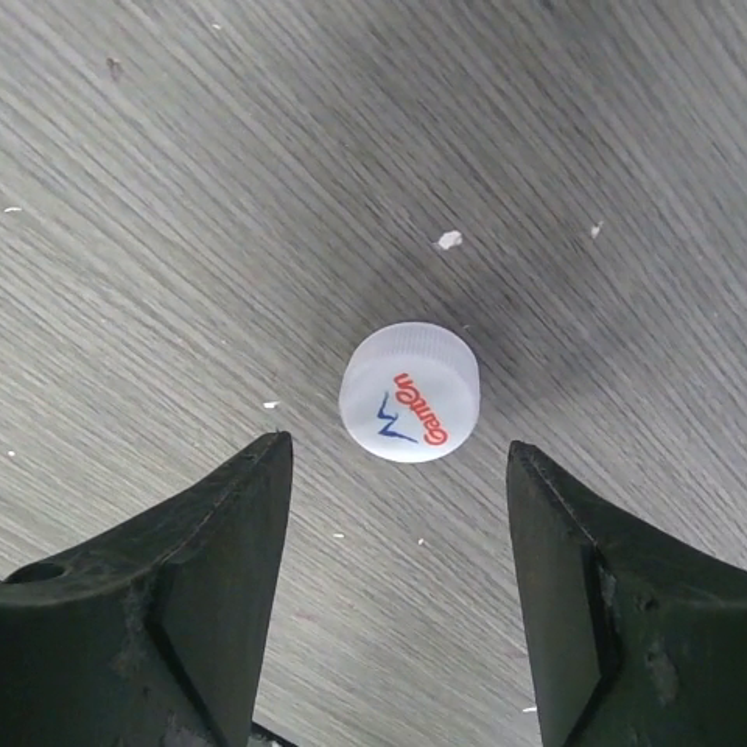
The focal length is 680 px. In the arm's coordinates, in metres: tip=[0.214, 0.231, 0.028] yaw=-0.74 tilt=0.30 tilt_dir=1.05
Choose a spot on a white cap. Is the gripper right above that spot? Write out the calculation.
White cap: pixel (410, 392)
Going straight down, the gripper lands at: (394, 451)
Gap right in the image ~ 0.003 m
Gap up in the image ~ 0.016 m
Image right, in the arm's axes = (cos(yaw), sin(yaw)) = (cos(-0.74), sin(-0.74)) = (0.738, -0.674)
Image up, in the arm's axes = (-sin(yaw), cos(yaw)) = (0.674, 0.738)
Move = gap right * image right + gap up * image up = 0.003 * (0.738, -0.674) + 0.016 * (0.674, 0.738) = (0.013, 0.010) m
Target = tip + move = (0.214, 0.231) + (0.013, 0.010) = (0.227, 0.241) m
Distance to move = sqrt(0.013**2 + 0.010**2) = 0.016 m
Lined up (within 0.02 m)? 0.016 < 0.02, so yes
